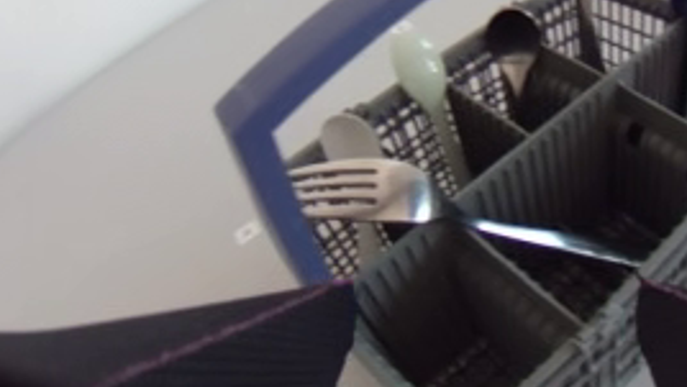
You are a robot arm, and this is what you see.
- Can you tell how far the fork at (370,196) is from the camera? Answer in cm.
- 20.3 cm.
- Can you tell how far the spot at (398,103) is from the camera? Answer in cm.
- 27.3 cm.
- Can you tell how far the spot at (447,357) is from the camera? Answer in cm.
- 27.9 cm.
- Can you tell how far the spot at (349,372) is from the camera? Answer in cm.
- 31.8 cm.
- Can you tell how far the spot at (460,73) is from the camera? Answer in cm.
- 27.9 cm.
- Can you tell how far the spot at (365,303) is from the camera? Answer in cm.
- 22.1 cm.
